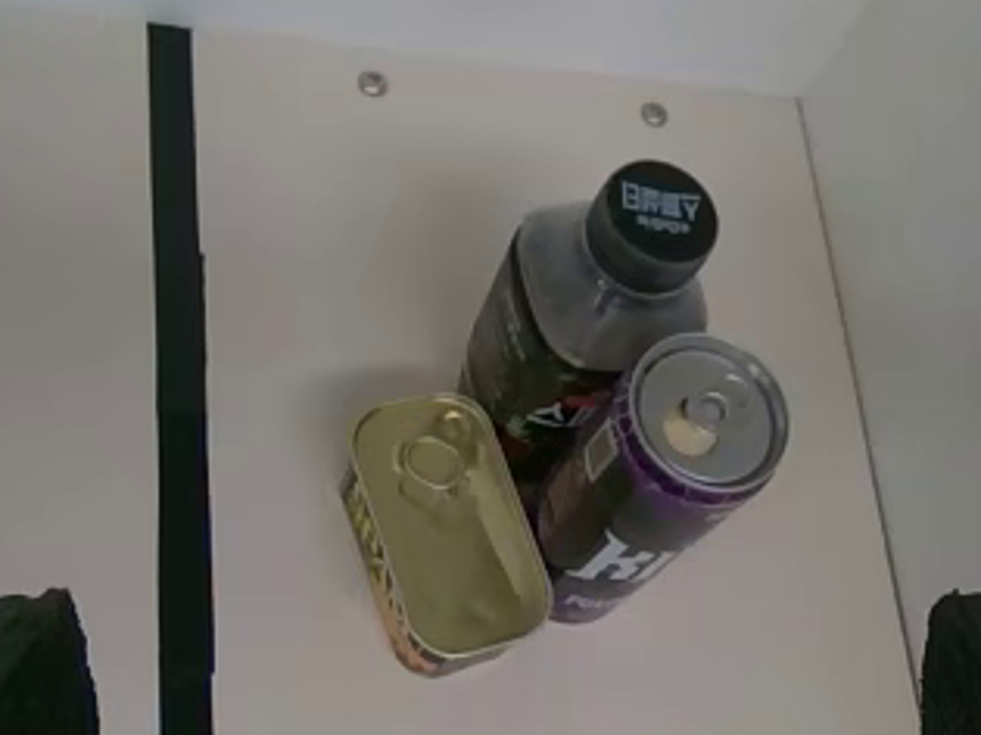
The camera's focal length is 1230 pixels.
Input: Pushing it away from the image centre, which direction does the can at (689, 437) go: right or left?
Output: right
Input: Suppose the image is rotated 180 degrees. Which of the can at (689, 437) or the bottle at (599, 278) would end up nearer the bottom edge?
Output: the bottle
